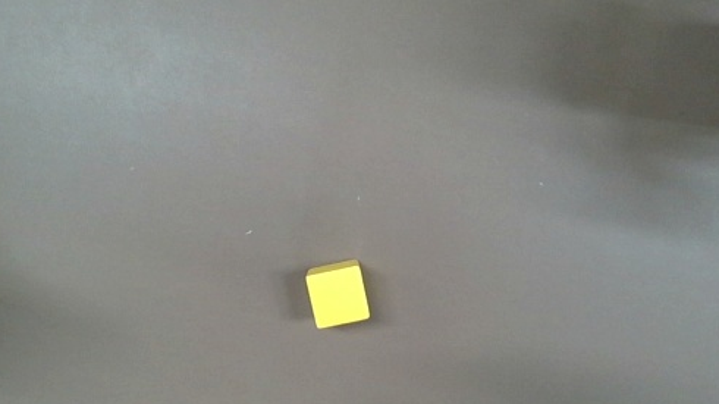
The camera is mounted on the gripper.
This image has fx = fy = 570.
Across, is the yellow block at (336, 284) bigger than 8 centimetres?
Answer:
no
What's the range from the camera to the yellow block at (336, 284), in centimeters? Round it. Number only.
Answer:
51
